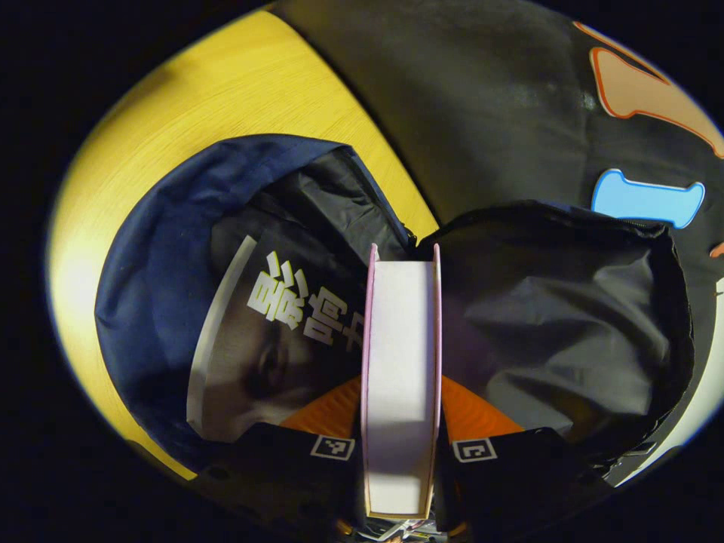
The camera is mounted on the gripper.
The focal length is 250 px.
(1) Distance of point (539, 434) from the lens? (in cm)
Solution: 5.0
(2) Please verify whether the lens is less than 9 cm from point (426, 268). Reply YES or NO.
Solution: NO.
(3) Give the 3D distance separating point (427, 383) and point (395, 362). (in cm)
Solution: 1.9
